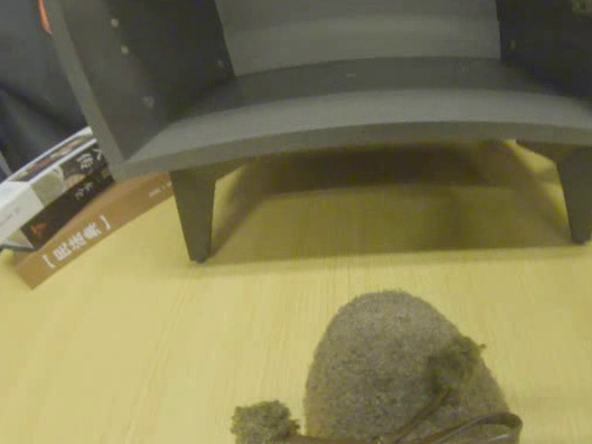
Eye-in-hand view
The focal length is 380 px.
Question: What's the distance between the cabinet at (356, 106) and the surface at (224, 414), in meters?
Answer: I'd say 0.250 meters.

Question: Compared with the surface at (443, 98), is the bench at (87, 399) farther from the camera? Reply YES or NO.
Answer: NO.

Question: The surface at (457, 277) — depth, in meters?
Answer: Somewhere near 0.266 meters.

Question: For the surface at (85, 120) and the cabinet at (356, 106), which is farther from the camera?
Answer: I'd go with the surface at (85, 120).

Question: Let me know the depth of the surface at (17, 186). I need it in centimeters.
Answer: It's 36.3 centimeters away.

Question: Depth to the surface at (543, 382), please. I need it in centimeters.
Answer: 16.8 centimeters, roughly.

